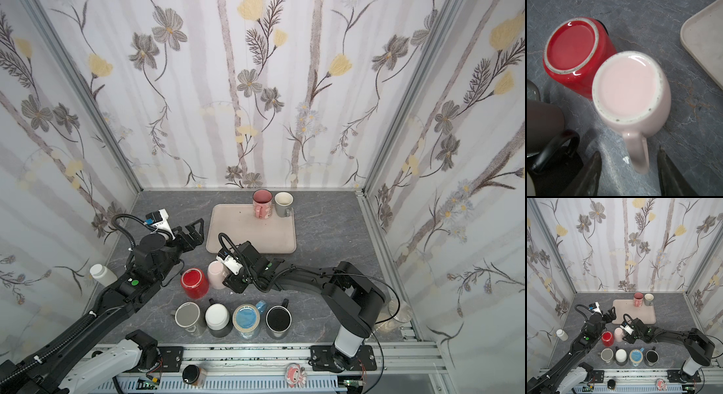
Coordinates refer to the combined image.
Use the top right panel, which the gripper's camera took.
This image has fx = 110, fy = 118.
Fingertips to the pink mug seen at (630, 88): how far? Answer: 5.6 cm
